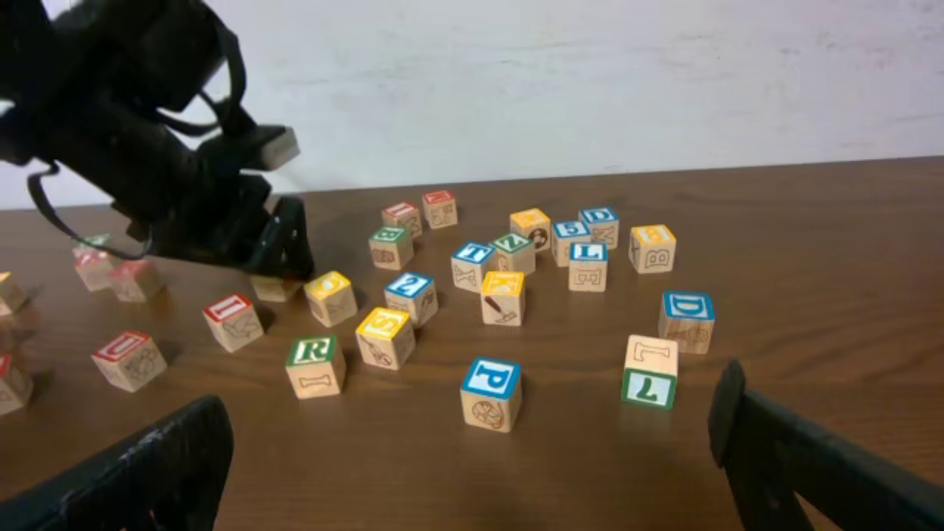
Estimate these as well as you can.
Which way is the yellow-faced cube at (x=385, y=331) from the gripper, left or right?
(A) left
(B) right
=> (A) left
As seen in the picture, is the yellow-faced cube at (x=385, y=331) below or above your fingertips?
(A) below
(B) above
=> (B) above
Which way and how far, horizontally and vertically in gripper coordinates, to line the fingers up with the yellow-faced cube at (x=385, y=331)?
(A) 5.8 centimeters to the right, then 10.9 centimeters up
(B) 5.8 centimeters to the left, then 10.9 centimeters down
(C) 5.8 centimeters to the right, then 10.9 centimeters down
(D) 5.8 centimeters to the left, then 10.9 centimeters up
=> (B) 5.8 centimeters to the left, then 10.9 centimeters down
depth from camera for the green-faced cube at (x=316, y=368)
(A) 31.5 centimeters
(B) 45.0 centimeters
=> (A) 31.5 centimeters
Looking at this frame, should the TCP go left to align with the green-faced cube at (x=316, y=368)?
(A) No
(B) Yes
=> (B) Yes
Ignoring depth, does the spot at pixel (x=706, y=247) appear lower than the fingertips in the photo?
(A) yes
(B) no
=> (B) no
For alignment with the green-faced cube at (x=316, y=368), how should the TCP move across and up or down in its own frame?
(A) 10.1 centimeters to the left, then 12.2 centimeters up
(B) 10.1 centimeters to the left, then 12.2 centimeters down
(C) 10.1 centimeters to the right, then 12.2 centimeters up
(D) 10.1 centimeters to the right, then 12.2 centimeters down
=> (B) 10.1 centimeters to the left, then 12.2 centimeters down
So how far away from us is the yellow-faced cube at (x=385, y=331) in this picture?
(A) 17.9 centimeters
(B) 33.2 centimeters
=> (B) 33.2 centimeters
